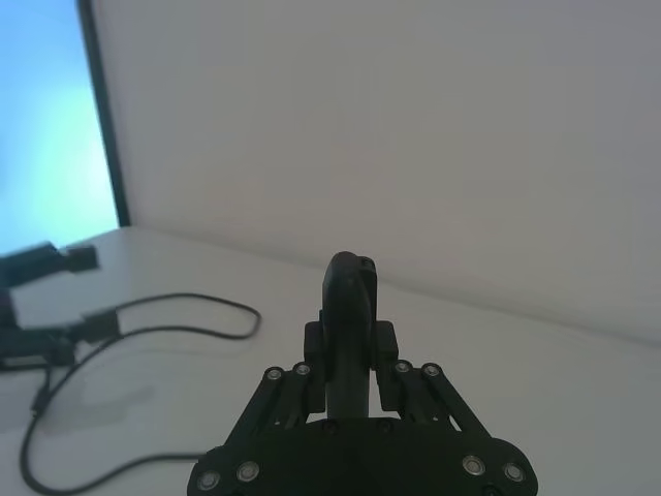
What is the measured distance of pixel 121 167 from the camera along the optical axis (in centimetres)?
75.4

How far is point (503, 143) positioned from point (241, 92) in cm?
37.6

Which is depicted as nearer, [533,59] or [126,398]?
[126,398]

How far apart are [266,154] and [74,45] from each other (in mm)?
388

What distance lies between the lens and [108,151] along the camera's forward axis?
74.7cm

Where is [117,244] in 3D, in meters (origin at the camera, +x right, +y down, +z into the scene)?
(-0.355, -0.006, 0.665)

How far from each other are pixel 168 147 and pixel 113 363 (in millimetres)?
424

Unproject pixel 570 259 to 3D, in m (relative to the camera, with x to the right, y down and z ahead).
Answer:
(0.295, 0.015, 0.500)

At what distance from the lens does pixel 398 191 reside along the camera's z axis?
56.2 cm

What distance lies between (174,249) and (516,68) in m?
0.540

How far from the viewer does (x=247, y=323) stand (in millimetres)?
455

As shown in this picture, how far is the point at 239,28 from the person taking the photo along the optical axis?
22.28 inches

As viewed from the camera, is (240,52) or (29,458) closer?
(29,458)

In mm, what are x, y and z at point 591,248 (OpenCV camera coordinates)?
(312, 0, 486)

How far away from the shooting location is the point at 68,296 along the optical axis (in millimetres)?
503

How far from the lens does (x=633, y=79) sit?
0.409 meters

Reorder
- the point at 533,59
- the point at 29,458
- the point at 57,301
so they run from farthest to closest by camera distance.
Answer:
the point at 57,301 → the point at 533,59 → the point at 29,458

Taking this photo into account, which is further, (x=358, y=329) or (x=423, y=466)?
(x=358, y=329)

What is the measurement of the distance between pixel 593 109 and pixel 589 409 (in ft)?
1.009

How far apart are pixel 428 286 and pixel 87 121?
0.668m

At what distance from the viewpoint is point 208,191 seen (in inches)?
27.35

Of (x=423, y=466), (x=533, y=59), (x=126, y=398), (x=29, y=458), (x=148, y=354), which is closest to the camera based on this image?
(x=423, y=466)

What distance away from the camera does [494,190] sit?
50.8 centimetres
